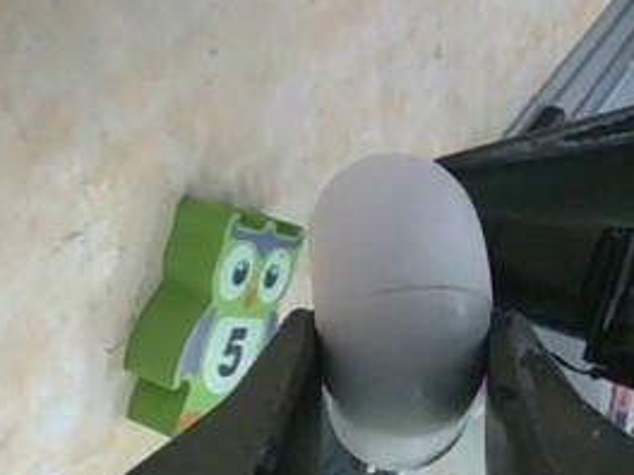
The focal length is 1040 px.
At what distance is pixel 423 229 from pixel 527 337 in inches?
0.77

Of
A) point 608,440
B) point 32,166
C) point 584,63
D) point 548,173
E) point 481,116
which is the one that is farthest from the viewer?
point 584,63

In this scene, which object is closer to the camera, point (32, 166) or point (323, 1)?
point (32, 166)

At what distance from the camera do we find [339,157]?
0.389 meters

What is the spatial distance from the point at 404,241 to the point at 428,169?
1.4 centimetres

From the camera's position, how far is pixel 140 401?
1.041 feet

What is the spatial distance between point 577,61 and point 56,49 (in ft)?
1.411

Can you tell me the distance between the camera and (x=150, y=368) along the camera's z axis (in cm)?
30.8

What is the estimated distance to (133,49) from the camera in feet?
0.899

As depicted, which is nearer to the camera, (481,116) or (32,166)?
(32,166)

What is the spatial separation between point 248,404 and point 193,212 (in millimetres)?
205

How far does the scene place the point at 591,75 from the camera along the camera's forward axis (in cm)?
65.0

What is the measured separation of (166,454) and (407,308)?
4.6 cm

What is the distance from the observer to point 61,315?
28.0 cm

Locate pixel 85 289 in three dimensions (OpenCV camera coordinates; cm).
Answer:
(-6.1, 1.4, 28.5)

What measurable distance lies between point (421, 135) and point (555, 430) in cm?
35.7

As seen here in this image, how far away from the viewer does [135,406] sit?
31.8 cm

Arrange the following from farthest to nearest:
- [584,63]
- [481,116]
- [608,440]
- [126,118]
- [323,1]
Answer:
[584,63], [481,116], [323,1], [126,118], [608,440]

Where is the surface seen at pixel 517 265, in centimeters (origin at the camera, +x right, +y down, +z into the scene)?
(10.0, 1.4, 51.0)

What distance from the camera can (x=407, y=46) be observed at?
1.349 feet

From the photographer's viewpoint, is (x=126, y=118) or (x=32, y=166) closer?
(x=32, y=166)

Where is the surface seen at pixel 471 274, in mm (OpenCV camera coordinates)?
(21, 5, 139)

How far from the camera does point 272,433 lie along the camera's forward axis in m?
0.099
